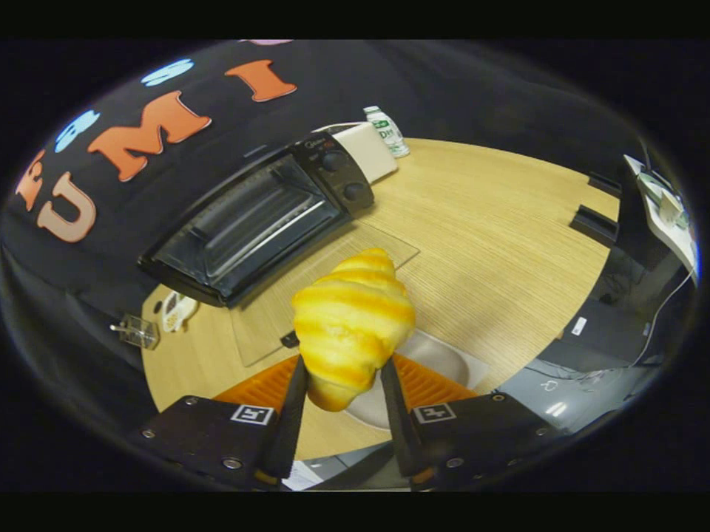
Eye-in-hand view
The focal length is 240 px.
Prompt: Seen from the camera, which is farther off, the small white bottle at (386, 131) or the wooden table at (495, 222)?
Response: The small white bottle is further.

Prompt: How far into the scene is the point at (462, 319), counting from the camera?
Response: I'd estimate 23.8 centimeters.

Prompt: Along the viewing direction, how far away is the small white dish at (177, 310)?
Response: 47.2 centimeters.

